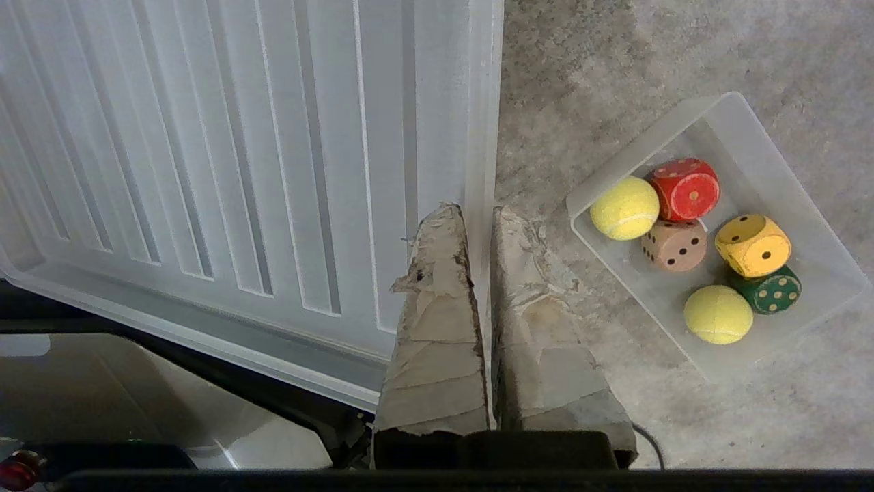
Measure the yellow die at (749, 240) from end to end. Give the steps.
Physical span: about 6.6 cm
Endpoints: (733, 218), (773, 272)
Apparent span = sqrt((773 - 733)^2 + (272 - 218)^2) = 67 px
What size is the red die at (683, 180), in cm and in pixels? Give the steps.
Physical span: about 6.3 cm
Endpoints: (677, 159), (696, 220)
Apparent span = sqrt((696 - 677)^2 + (220 - 159)^2) = 64 px
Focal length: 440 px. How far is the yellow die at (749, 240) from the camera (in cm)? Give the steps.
Depth = focal length * physical span / apparent span = 440 * 6.6 / 67 = 43.3 cm
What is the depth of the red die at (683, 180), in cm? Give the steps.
Depth = focal length * physical span / apparent span = 440 * 6.3 / 64 = 43.3 cm
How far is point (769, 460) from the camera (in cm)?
60.0
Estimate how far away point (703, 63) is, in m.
0.418
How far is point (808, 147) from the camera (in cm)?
44.3
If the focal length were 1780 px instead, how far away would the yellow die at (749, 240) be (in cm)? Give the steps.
Depth = focal length * physical span / apparent span = 1780 * 6.6 / 67 = 175.3 cm
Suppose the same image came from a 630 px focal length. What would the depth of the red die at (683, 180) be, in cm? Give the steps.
Depth = focal length * physical span / apparent span = 630 * 6.3 / 64 = 62.0 cm
